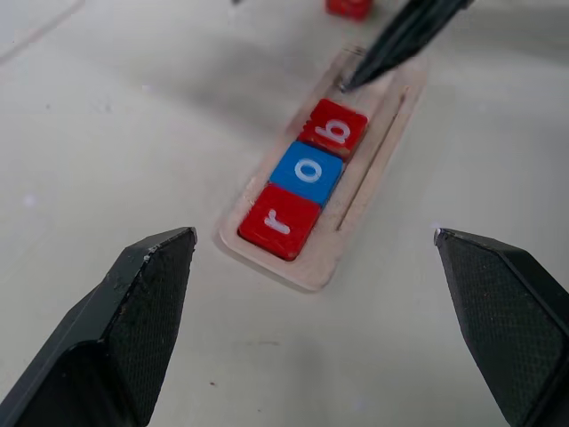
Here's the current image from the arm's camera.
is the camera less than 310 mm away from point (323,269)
Yes.

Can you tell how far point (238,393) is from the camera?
About 14.3 cm.

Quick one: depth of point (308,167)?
About 17.9 cm.

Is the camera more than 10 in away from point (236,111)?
No.

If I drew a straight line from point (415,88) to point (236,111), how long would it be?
About 11.2 cm.

